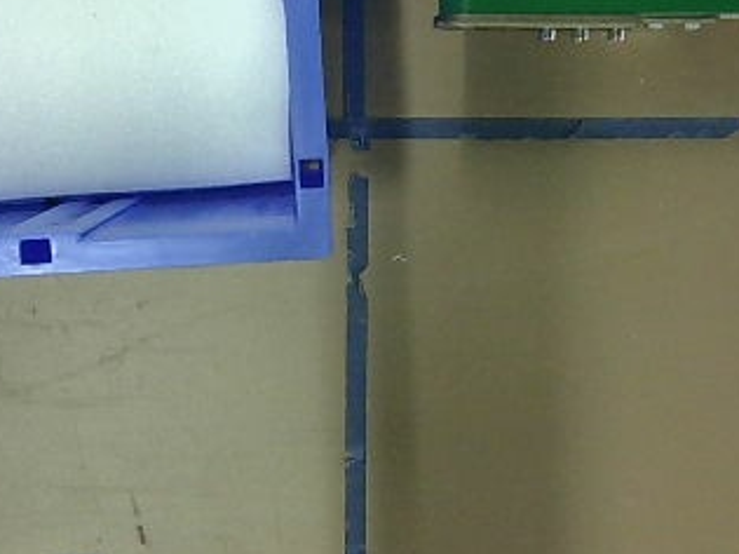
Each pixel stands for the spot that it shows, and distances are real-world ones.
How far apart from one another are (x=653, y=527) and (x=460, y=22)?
10.55 inches

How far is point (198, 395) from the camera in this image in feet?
1.711

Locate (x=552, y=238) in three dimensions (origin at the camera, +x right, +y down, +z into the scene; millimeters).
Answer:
(87, -19, 517)

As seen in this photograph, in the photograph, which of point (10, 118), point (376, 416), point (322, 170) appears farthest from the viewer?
point (376, 416)

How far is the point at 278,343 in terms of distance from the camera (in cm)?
51.9

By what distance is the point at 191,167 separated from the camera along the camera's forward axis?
47.4cm

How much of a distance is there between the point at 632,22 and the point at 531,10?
42mm

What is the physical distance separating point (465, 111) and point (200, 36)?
0.128 metres

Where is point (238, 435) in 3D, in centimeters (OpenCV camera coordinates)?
(-6.3, 7.5, 52.5)

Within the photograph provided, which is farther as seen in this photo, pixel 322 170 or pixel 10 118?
pixel 10 118

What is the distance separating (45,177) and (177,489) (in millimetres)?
164

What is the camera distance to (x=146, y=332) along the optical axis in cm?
51.6

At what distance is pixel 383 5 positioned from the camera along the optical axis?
1.628 feet

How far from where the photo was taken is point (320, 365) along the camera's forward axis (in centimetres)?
52.2

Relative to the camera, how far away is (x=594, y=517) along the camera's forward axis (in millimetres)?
539

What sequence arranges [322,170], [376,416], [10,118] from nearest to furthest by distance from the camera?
[322,170] < [10,118] < [376,416]

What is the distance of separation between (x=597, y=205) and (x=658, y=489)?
0.142 meters

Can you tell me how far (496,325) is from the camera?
522 mm

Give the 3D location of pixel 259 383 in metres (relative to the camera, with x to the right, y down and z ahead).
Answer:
(-0.053, 0.050, 0.522)

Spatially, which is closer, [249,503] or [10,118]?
[10,118]

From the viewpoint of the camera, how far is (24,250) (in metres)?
0.373

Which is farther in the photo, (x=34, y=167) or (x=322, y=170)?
(x=34, y=167)

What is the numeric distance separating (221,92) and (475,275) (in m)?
0.148
